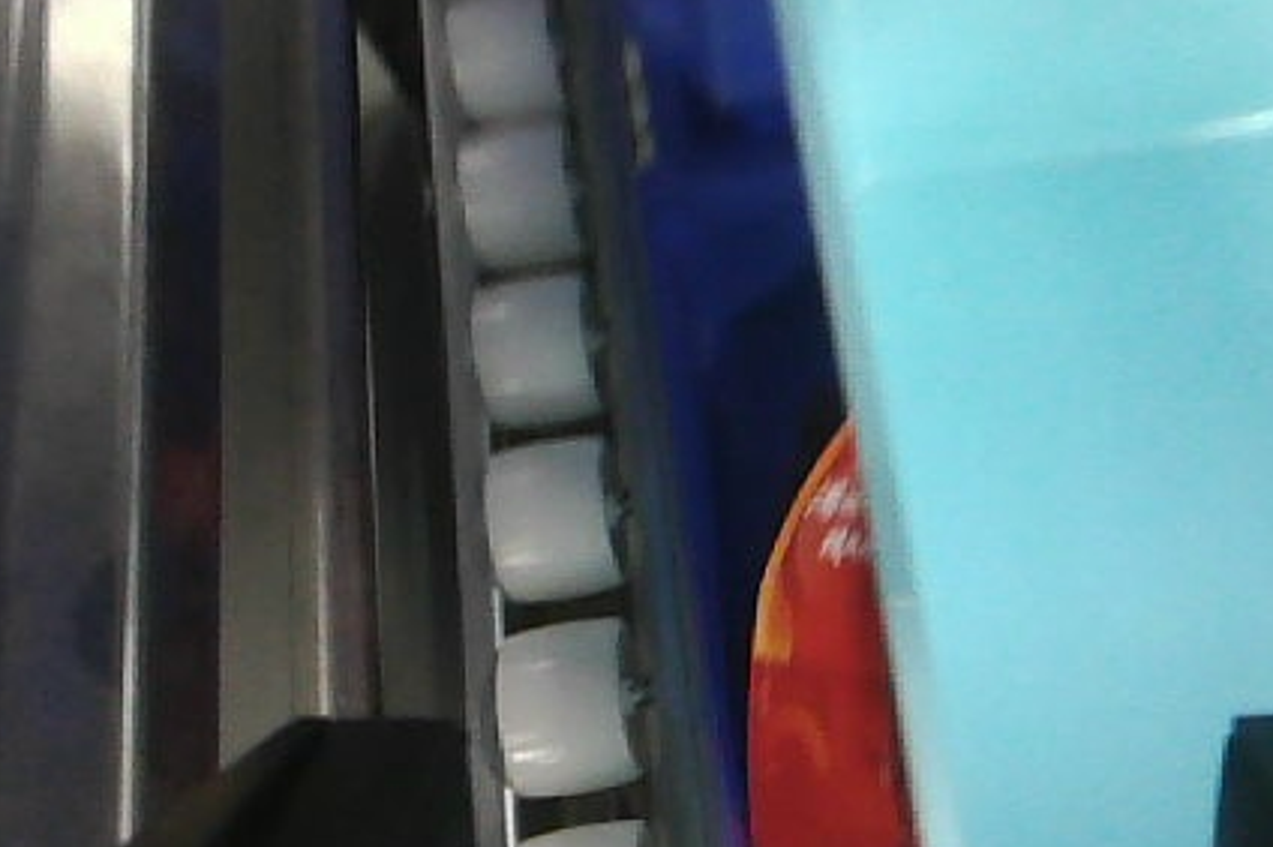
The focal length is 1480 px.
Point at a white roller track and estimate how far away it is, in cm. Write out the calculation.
Pixel: (547, 545)
Endpoints: (541, 446), (561, 598)
Span in the image = √((561 - 541)² + (598 - 446)²) = 153 px
True span ≈ 3.2 cm
Distance from the camera = focal length · true span / span in the image = 1480 · 3.2 / 153 = 31.0 cm
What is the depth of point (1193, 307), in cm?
29.0
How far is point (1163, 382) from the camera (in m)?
0.285
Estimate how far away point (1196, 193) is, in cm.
30.1
